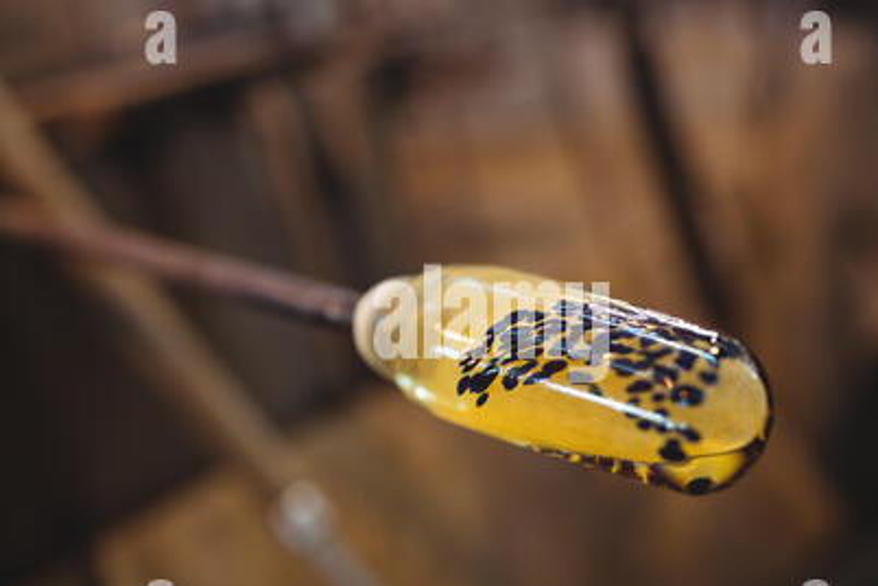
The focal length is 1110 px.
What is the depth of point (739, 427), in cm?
37.5
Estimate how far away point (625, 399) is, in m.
0.38
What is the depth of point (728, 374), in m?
0.38
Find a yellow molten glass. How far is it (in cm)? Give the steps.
Position in the image: (571, 374)
Opposite edges: (357, 313), (767, 431)
Size in pixels = √((767 - 357)² + (431 - 313)²) = 427 px
True size ≈ 15.0 cm
Depth = focal length × true size / size in pixels = 1110 × 15.0 / 427 = 39.0 cm
